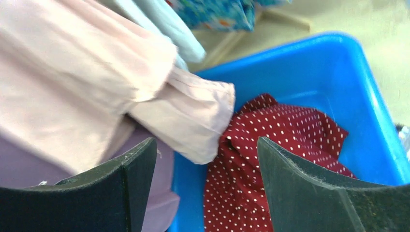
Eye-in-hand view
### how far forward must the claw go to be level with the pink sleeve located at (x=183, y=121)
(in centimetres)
About 3.8 centimetres along the axis.

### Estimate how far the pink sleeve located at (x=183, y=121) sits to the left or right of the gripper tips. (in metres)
0.021 metres left, roughly.

